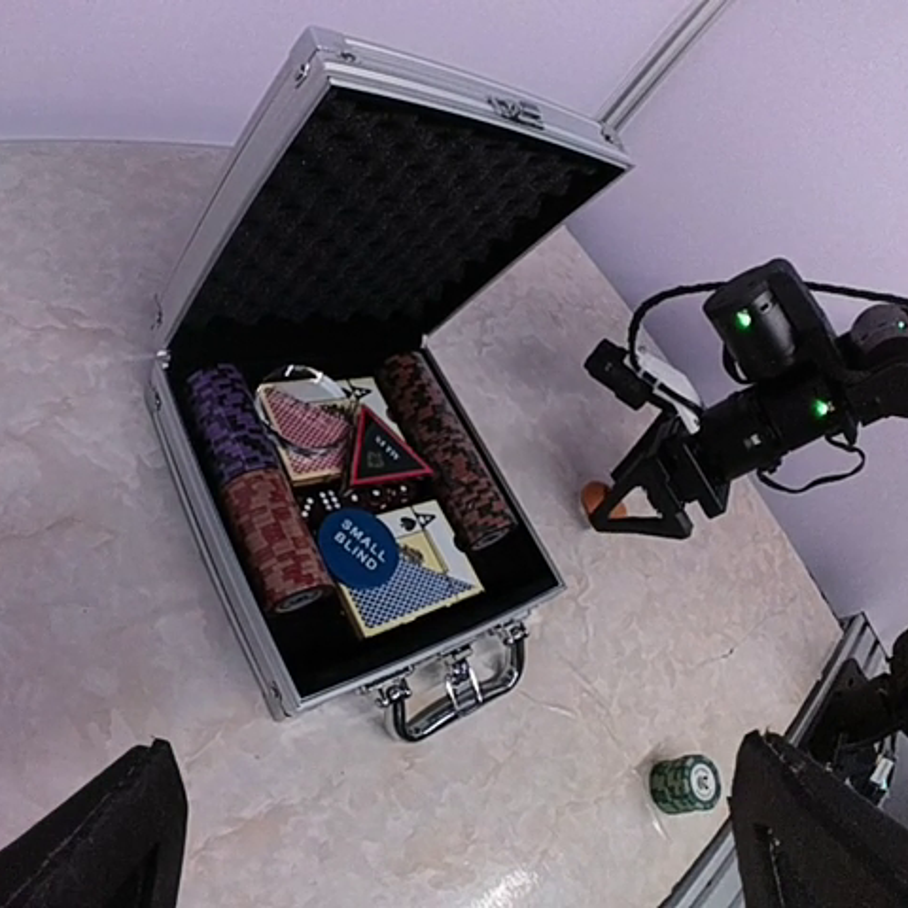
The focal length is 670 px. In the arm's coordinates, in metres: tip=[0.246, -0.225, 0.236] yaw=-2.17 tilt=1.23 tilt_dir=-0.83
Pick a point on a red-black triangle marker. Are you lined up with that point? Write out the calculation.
Red-black triangle marker: pixel (383, 458)
Spot straight below the gripper: (182, 862)
Offset right in the image ≈ 0.073 m
Offset up in the image ≈ 0.237 m
Image right, in the arm's axes = (cos(yaw), sin(yaw)) = (cos(-2.17), sin(-2.17)) = (-0.564, -0.826)
Image up, in the arm's axes = (-sin(yaw), cos(yaw)) = (0.826, -0.564)
Move = offset right × image right + offset up × image up = 0.073 × (-0.564, -0.826) + 0.237 × (0.826, -0.564) = (0.155, -0.194) m
Goal = tip + move = (0.246, -0.225) + (0.155, -0.194) = (0.401, -0.419) m
Distance to move = √(0.155² + (-0.194)²) = 0.248 m
Lined up (within 0.02 m)? 0.248 ≥ 0.02, so no
